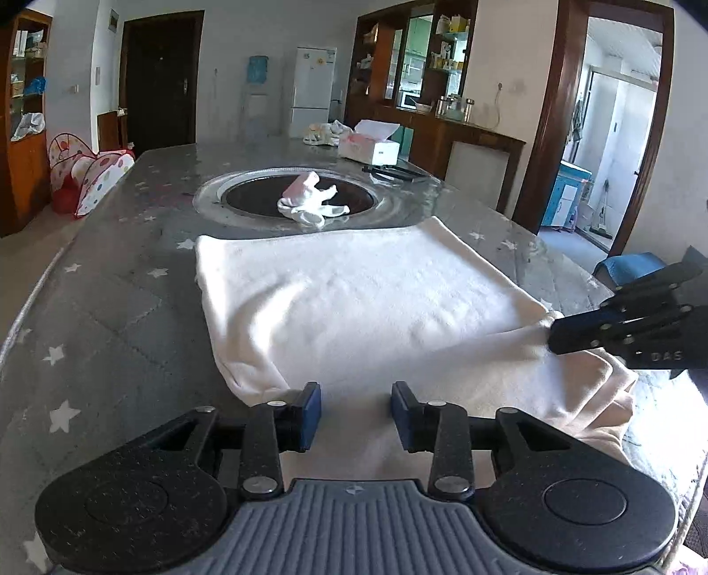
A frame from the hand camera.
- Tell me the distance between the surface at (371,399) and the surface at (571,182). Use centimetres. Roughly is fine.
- ~309 cm
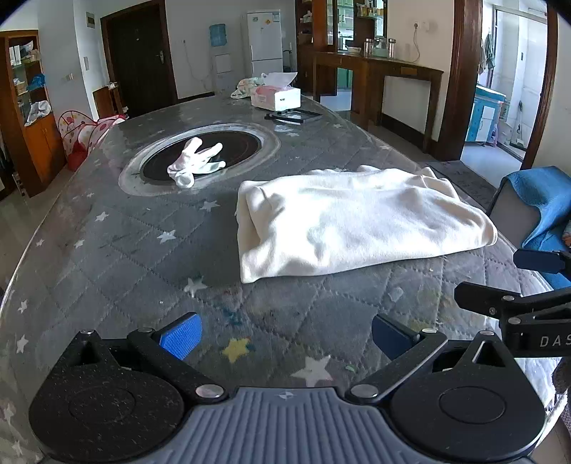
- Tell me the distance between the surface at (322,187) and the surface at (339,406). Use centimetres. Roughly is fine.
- ~26 cm
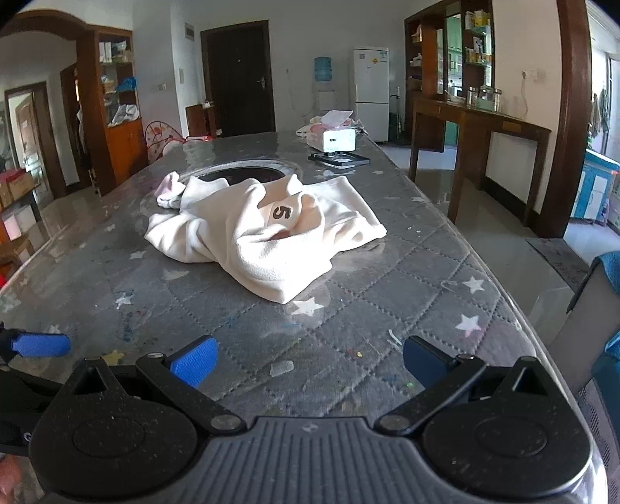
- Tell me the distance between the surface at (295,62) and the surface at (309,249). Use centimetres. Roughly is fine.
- ~424 cm
